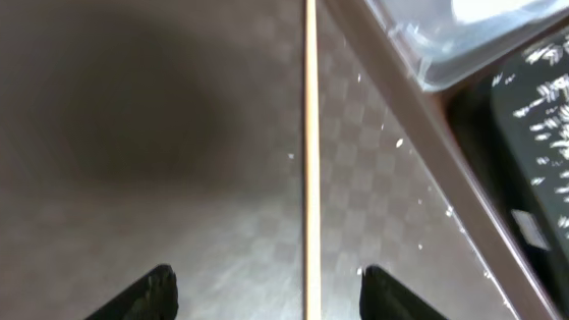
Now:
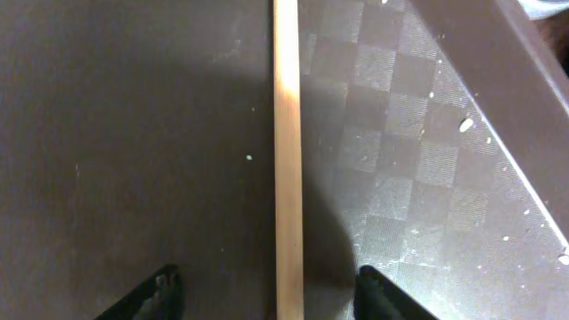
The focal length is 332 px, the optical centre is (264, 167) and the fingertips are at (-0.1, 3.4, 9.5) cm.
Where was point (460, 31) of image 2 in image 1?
[395, 97]
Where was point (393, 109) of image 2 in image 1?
[363, 134]
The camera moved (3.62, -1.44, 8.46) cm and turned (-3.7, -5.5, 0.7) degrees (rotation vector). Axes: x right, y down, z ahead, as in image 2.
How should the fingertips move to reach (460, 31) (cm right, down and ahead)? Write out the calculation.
Match in image 1: (395, 97)
Lens distortion: small
With the camera's turn undone = (395, 97) rotated by (3.7, 5.5, -0.7) degrees = (435, 69)
Shift in y = 69 - 31 = 38 px
Pixels from centre = 69 - 167 = -98 px
Depth = (focal length * move down - pixels from centre * move ahead) / shift = (332 * (-1.44) - (-98) * 8.46) / 38 = (-478.08 - (-829.08)) / 38 = 351 / 38 = 9.2 cm
Right of the camera = (x - centre x) * depth / focal length = (460 - 264) * 9.2 / 332 = 5.4 cm
Down from the camera = (y - centre y) * depth / focal length = (31 - 167) * 9.2 / 332 = -3.8 cm
Offset = (right, down, depth) - fingertips = (5.4, -3.8, 9.2) - (-0.1, 3.4, 9.5) = (5.5, -7.2, -0.3) cm
Between the fingers? no
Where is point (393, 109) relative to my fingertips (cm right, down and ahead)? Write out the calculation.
Match in image 1: (363, 134)
Lens distortion: small
With the camera's turn undone = (363, 134) rotated by (3.7, 5.5, -0.7) degrees = (399, 109)
Shift in x = 399 - 393 = 6 px, too small to triangulate
Depth by eye: about 9.9 cm
Right of the camera = (x - centre x) * depth / focal length = (393 - 264) * 9.9 / 332 = 3.8 cm
Down from the camera = (y - centre y) * depth / focal length = (109 - 167) * 9.9 / 332 = -1.7 cm
Offset = (right, down, depth) - fingertips = (3.8, -1.7, 9.9) - (-0.1, 3.4, 9.5) = (3.9, -5.1, 0.4) cm
Between the fingers? no
